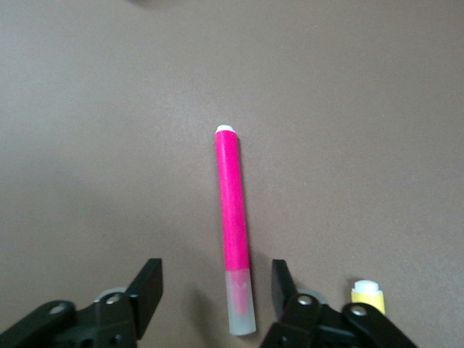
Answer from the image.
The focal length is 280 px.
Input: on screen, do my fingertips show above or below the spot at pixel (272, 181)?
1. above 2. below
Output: 2.
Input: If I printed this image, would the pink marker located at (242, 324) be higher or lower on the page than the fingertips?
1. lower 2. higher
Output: 1.
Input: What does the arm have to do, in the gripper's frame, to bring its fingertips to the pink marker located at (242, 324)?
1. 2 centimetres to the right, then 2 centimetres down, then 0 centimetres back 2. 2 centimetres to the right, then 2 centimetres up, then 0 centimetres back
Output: 1.
